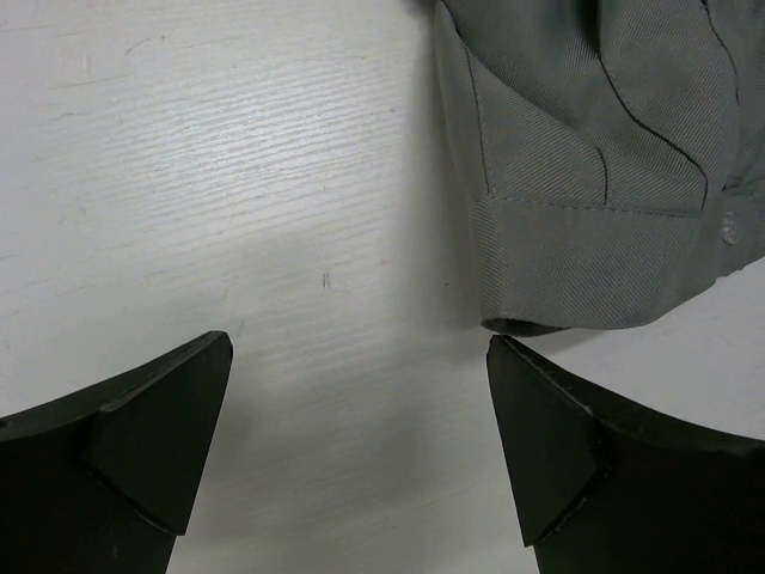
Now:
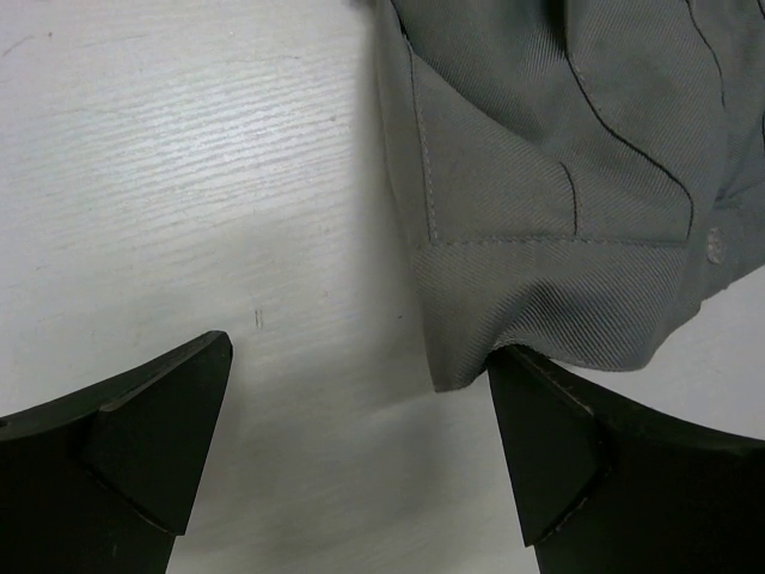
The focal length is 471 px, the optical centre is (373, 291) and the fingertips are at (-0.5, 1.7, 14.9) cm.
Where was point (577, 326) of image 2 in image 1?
[605, 284]
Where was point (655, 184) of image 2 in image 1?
[675, 165]
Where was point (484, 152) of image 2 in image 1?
[530, 132]
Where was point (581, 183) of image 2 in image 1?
[612, 162]
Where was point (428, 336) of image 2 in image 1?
[482, 278]
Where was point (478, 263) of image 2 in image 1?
[527, 218]
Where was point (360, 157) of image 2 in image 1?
[414, 144]
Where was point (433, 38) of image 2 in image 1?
[484, 40]
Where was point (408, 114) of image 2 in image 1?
[467, 97]
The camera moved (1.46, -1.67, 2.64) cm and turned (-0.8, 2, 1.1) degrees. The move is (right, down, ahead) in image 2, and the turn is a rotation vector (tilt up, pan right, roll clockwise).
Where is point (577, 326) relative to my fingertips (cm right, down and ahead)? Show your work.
Same point in image 1: (605, 284)
Lens distortion: small
Without the rotation = (605, 284) rotated by (0.8, -2, -1.1) degrees = (585, 273)
Disparity in y = 273 - 326 = -53 px
Pixels from centre = 273 - 291 = -18 px
Depth = (focal length × move down - pixels from centre × move ahead) / disparity = (471 × (-1.67) - (-18) × 2.64) / (-53) = (-786.57 - (-47.52)) / (-53) = -739.05 / (-53) = 13.9 cm
Right of the camera = (x - centre x) × depth / focal length = (577 - 373) × 13.9 / 471 = 6.0 cm
Down from the camera = (y - centre y) × depth / focal length = (326 - 291) × 13.9 / 471 = 1.0 cm
From the fingertips = (right, down, depth) - fingertips = (6.0, 1.0, 13.9) - (-0.5, 1.7, 14.9) = (6.5, -0.7, -1.0) cm
Would the fingertips close on that exact spot? no
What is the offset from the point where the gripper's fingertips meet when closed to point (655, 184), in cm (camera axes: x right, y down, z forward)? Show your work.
Same point in image 1: (675, 165)
Lens distortion: small
Without the rotation = (675, 165) rotated by (0.8, -2, -1.1) degrees = (651, 155)
Disparity in y = 155 - 184 = -29 px
Pixels from centre = 155 - 291 = -136 px
Depth = (focal length × move down - pixels from centre × move ahead) / disparity = (471 × (-1.67) - (-136) × 2.64) / (-29) = (-786.57 - (-359.04)) / (-29) = -427.53 / (-29) = 14.7 cm
Right of the camera = (x - centre x) × depth / focal length = (655 - 373) × 14.7 / 471 = 8.8 cm
Down from the camera = (y - centre y) × depth / focal length = (184 - 291) × 14.7 / 471 = -3.3 cm
From the fingertips = (right, down, depth) - fingertips = (8.8, -3.3, 14.7) - (-0.5, 1.7, 14.9) = (9.3, -5.0, -0.2) cm
Would the fingertips close on that exact spot? no
